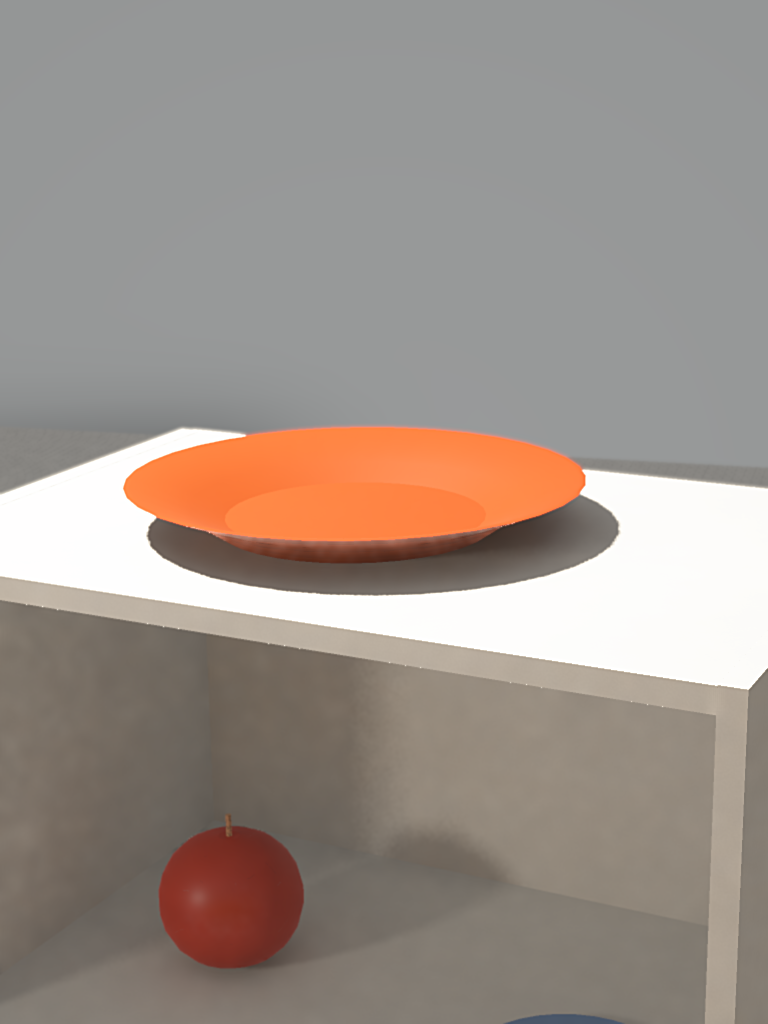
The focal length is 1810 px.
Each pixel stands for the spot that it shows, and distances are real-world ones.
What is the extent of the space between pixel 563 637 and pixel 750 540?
0.142 m

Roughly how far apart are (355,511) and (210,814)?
287 millimetres

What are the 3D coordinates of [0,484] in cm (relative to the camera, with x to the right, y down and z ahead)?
(-108.8, -7.8, 512.7)

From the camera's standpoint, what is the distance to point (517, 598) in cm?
65.1

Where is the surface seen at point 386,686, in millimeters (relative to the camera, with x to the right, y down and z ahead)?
(1, 88, 908)

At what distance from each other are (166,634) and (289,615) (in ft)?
0.959

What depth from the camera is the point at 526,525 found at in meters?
0.745

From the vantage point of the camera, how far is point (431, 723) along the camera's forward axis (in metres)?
0.901

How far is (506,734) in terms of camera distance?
0.883 m

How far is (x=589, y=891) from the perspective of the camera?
0.883 metres

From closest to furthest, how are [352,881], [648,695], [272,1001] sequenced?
[648,695], [272,1001], [352,881]

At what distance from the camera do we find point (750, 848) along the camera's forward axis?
58.3 centimetres

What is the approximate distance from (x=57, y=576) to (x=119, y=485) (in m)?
0.139

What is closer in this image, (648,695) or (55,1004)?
(648,695)

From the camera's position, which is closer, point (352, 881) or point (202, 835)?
point (202, 835)

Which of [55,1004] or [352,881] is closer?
[55,1004]

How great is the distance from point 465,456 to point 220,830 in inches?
8.05

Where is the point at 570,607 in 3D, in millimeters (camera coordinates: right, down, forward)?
(66, 34, 640)

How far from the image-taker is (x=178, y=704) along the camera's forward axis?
3.065 ft

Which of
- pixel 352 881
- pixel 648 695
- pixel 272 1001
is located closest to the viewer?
pixel 648 695

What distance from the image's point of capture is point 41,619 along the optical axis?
0.822 meters

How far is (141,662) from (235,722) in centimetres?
8.0

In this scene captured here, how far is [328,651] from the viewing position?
2.057ft
